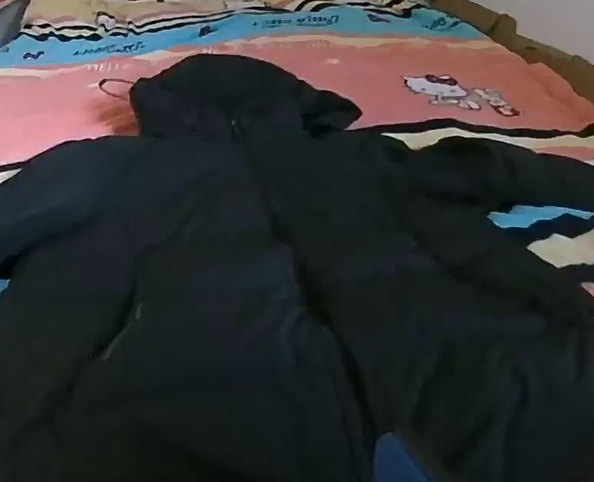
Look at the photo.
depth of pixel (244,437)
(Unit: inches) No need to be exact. 9 in
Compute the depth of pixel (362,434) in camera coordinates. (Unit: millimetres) 261 mm
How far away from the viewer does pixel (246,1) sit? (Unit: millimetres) 1526 mm
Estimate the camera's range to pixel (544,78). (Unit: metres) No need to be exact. 1.03 m
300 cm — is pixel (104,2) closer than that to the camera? yes
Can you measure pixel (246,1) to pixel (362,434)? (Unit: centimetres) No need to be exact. 160 cm
